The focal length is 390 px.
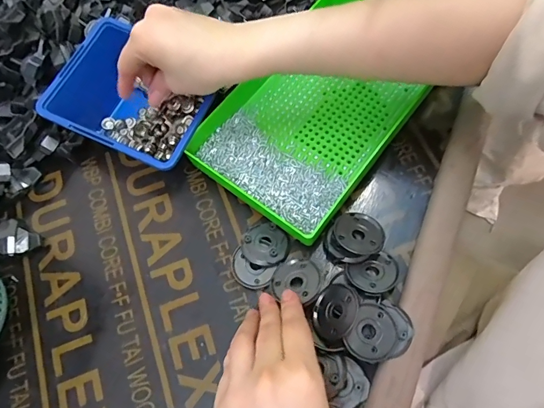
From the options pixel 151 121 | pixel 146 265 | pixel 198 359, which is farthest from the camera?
pixel 151 121

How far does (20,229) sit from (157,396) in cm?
20.4

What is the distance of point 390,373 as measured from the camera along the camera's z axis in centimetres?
29.8

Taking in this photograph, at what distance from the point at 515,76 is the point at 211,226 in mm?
267

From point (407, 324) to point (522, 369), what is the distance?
0.082m

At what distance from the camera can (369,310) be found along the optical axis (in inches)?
11.94

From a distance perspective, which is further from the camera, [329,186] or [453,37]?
[329,186]

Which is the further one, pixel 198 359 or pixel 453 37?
pixel 198 359

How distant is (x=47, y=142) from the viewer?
381 millimetres

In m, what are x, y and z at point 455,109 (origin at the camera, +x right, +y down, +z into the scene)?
(0.181, -0.094, 0.382)

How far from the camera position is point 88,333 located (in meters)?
0.334

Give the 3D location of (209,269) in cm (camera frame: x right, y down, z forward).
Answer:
(-5.7, 5.9, 34.8)

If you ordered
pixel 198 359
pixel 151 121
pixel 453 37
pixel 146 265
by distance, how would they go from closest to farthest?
pixel 453 37 → pixel 198 359 → pixel 146 265 → pixel 151 121

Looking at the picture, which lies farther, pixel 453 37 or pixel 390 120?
pixel 390 120

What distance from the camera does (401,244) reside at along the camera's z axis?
33.8 cm

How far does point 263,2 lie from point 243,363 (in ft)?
1.286

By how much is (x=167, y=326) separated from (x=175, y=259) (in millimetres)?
60

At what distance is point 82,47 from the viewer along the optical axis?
0.373m

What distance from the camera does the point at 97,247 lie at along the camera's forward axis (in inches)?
14.23

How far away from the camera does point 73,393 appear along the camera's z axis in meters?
0.317

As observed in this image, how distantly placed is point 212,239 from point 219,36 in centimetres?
17.4

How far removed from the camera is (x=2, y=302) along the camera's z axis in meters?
0.321

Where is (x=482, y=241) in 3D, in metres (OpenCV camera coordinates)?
(0.589, 0.105, 1.082)
